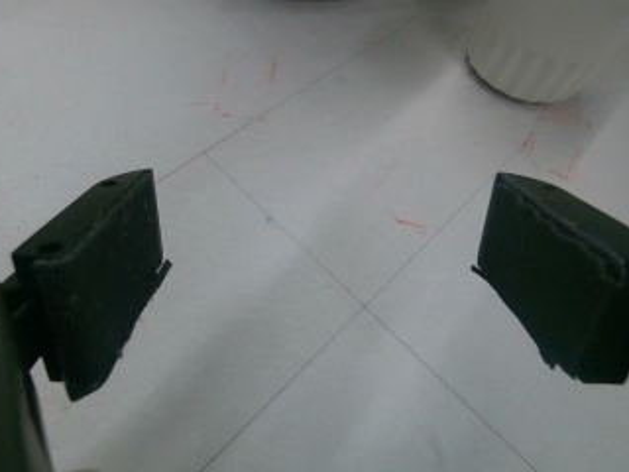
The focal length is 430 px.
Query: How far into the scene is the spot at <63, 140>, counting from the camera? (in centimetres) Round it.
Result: The camera is 17 cm from the spot at <63, 140>.
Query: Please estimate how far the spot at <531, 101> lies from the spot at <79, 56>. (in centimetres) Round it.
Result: Just about 22 cm.
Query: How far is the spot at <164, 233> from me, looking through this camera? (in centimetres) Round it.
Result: Depth: 16 cm.
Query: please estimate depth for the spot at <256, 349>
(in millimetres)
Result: About 142 mm.
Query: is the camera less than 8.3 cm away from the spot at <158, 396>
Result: No.
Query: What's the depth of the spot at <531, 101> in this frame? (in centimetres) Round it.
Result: The spot at <531, 101> sits about 22 cm away.
